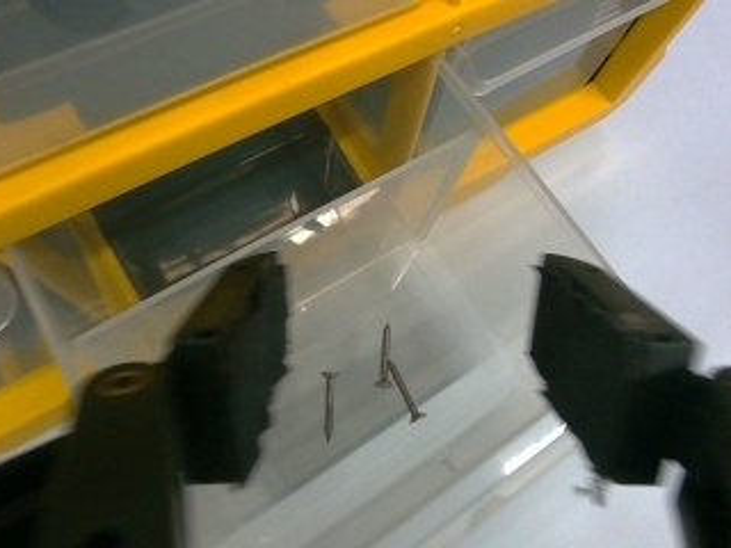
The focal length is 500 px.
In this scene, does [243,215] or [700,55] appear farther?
[700,55]

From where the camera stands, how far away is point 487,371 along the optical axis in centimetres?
21.6

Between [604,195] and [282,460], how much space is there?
0.654 feet

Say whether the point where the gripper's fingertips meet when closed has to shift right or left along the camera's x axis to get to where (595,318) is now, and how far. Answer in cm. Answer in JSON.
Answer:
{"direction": "right", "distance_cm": 2.8}

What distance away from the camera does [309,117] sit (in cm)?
22.0

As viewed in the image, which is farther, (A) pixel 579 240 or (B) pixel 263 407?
(A) pixel 579 240

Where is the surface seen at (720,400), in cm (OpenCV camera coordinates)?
(4.6, 1.6, 6.4)

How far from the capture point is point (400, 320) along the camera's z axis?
21.9 cm

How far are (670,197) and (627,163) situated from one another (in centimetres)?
2.8

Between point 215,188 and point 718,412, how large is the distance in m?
0.192

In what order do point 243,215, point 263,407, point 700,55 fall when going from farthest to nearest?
point 700,55
point 243,215
point 263,407

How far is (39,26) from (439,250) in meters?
0.178

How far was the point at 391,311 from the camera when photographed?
220 millimetres

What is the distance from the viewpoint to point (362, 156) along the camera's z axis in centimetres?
21.4

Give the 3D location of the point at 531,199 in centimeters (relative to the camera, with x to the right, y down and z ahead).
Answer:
(4.4, -2.0, 13.3)

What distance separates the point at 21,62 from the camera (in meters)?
0.082

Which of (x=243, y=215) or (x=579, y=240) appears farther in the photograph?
(x=243, y=215)

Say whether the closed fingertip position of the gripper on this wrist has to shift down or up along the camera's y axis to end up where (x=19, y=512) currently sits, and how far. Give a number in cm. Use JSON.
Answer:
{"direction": "down", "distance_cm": 2.1}

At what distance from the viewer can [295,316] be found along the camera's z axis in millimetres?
215

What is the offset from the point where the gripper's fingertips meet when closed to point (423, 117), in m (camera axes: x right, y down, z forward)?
(0.009, -0.058, 0.045)

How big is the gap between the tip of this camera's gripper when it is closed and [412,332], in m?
0.106

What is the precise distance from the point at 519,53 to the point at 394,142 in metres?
0.054

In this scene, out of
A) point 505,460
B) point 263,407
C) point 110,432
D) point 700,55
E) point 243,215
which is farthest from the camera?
point 700,55

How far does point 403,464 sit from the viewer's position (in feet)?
0.656

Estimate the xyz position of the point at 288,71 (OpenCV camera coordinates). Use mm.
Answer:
(-18, -47, 114)

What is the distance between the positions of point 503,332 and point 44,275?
175mm

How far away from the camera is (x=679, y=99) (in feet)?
0.909
